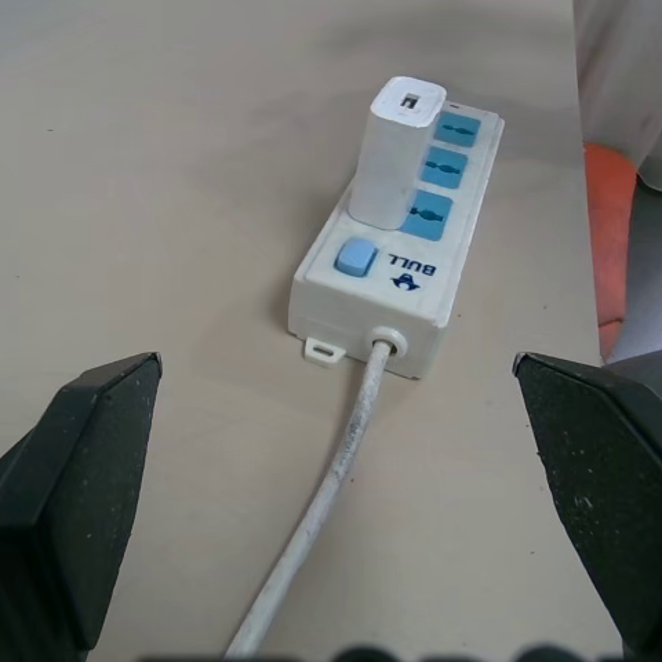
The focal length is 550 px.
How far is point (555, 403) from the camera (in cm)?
8.9
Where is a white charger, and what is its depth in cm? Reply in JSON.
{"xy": [396, 151], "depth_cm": 18.2}
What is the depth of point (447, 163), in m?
0.239
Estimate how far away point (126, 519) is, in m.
0.083
